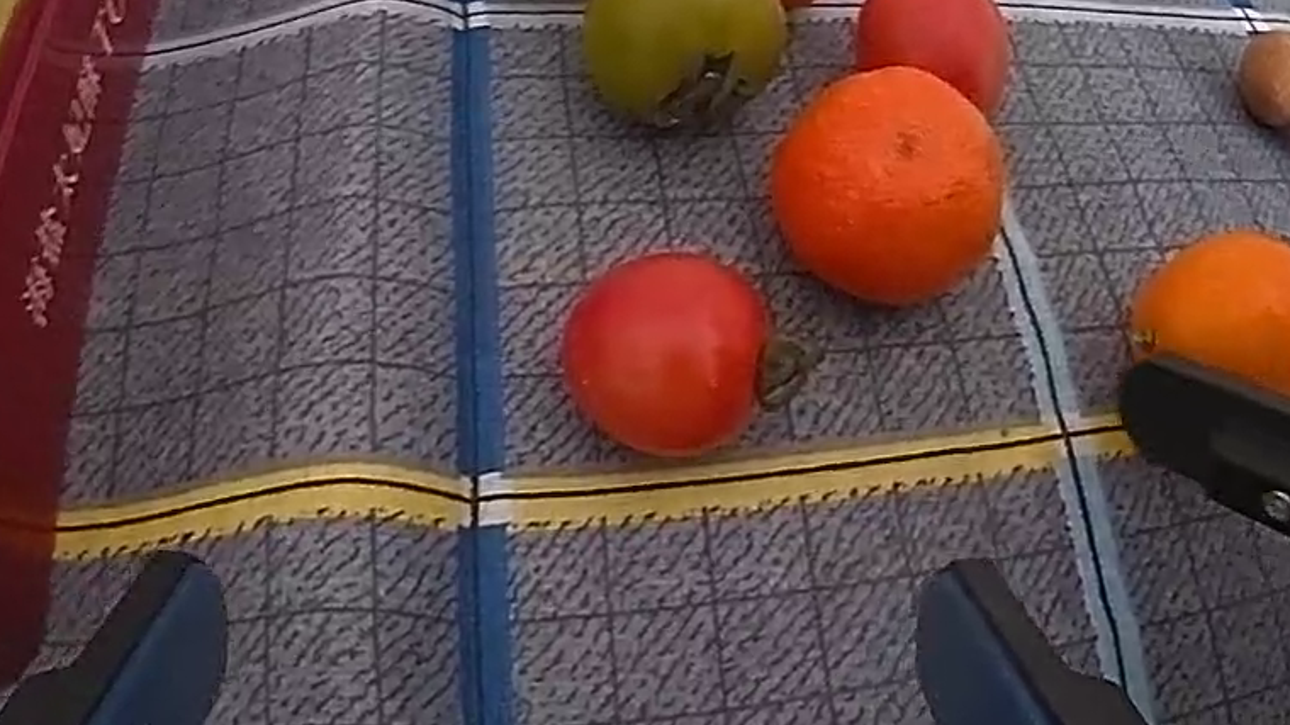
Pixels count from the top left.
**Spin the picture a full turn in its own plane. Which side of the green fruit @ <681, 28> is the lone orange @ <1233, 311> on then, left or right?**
Right

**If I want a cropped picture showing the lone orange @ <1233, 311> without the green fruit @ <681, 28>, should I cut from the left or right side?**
Left

